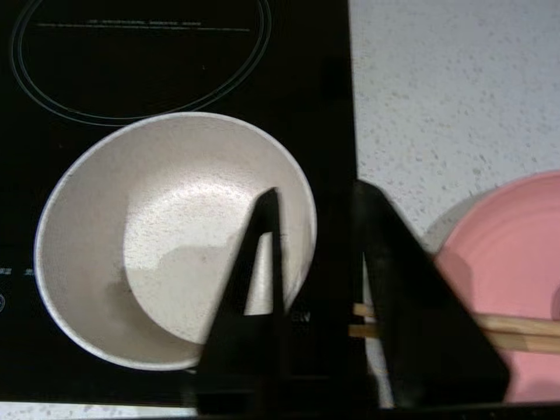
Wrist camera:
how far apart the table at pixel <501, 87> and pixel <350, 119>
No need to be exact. 12 centimetres.
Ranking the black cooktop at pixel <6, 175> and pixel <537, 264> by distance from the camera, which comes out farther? The black cooktop at pixel <6, 175>.
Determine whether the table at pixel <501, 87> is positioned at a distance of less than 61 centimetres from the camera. Yep.
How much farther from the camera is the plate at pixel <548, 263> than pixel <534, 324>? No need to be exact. 4 centimetres.
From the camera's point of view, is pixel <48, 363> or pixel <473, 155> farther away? Pixel <473, 155>.
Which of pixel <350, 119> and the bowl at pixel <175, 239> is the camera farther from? Pixel <350, 119>.
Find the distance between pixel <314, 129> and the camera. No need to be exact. 25 centimetres.
